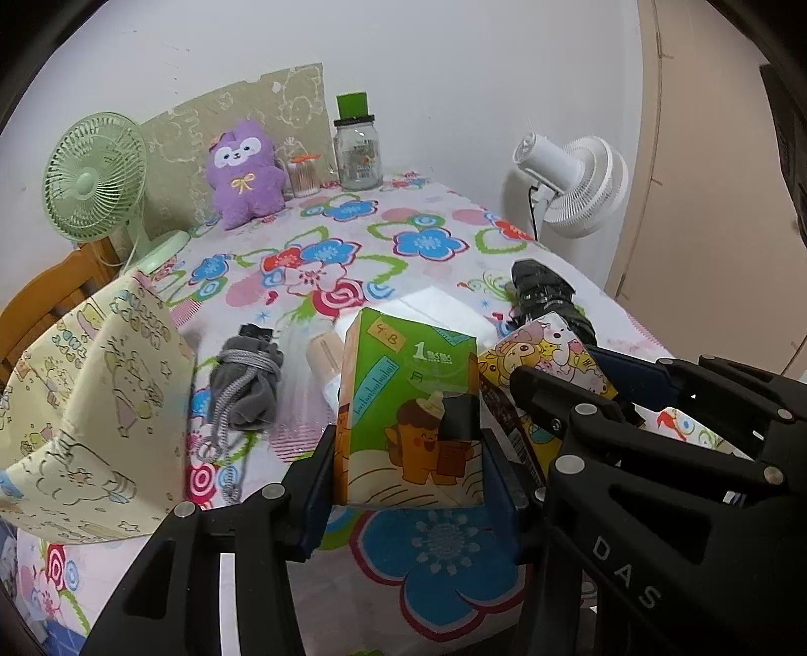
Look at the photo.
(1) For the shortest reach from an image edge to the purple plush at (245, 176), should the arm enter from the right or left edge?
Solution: left
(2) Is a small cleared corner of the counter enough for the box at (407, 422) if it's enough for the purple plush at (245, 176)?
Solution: yes
